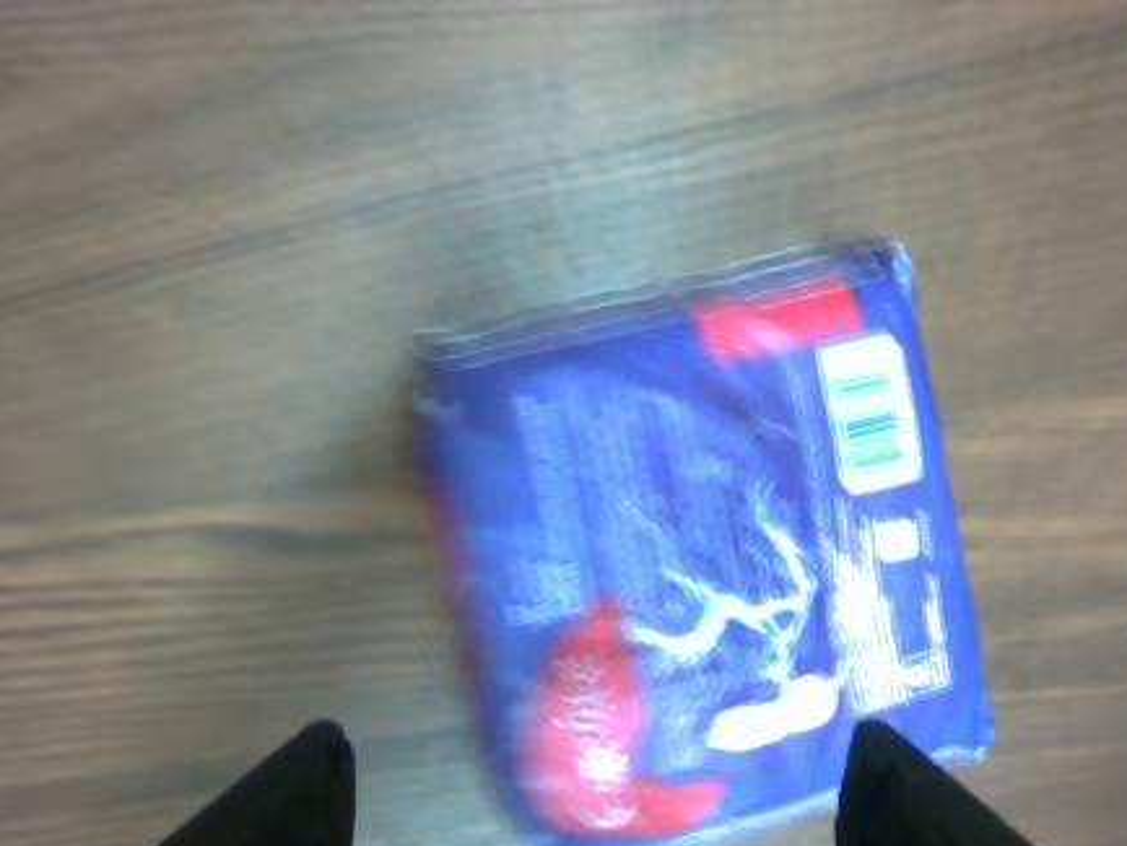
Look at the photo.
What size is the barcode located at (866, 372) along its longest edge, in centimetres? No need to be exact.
Looks like 4cm.
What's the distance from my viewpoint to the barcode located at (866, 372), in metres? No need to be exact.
Maybe 0.21m.
